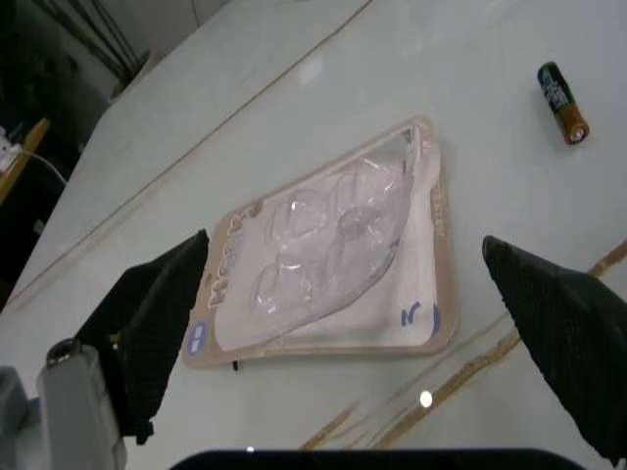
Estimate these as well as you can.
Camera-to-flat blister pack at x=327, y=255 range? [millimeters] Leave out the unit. 198
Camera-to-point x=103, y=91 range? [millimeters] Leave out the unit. 2381
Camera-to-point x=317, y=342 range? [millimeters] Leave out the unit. 175
